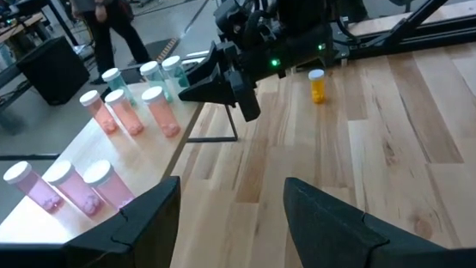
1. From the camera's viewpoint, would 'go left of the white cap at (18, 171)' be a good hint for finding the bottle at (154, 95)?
no
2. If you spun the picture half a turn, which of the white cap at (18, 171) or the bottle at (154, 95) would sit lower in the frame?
the bottle
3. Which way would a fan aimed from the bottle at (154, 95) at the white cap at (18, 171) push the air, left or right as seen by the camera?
left
